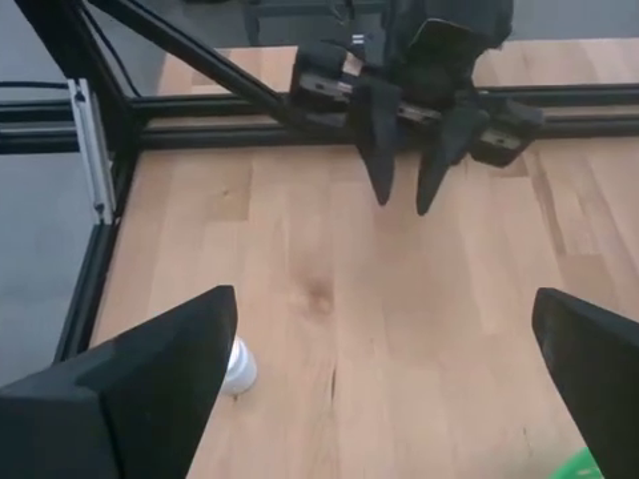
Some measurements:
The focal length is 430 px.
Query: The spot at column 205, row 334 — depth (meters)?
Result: The distance from the camera to the spot at column 205, row 334 is 0.087 m.
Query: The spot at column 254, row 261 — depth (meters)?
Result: The distance from the camera to the spot at column 254, row 261 is 0.462 m.
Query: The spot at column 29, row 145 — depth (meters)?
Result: The distance from the camera to the spot at column 29, row 145 is 0.551 m.
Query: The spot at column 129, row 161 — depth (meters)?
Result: The distance from the camera to the spot at column 129, row 161 is 0.532 m.
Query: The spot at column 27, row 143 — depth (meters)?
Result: The distance from the camera to the spot at column 27, row 143 is 0.550 m.
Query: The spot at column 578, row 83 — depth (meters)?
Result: The distance from the camera to the spot at column 578, row 83 is 0.563 m.
